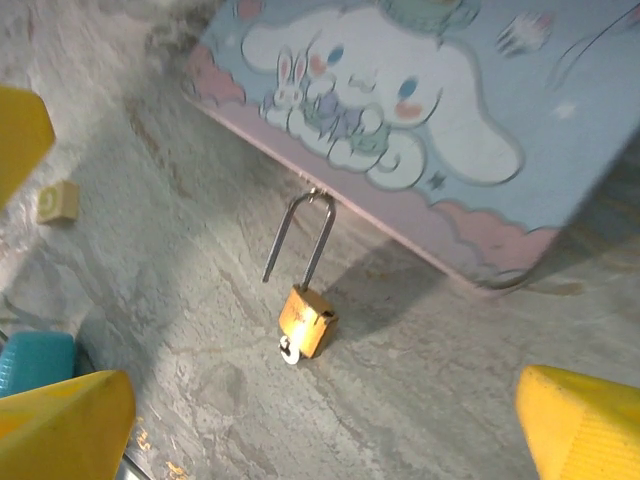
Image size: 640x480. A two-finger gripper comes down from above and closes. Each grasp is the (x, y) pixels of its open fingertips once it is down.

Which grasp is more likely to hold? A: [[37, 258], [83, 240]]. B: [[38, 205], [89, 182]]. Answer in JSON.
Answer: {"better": "B", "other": "misses"}

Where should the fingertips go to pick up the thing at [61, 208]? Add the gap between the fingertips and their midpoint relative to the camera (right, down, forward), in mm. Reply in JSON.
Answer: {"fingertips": [[30, 239], [97, 185]], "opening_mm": 84, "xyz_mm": [-210, -22, 315]}

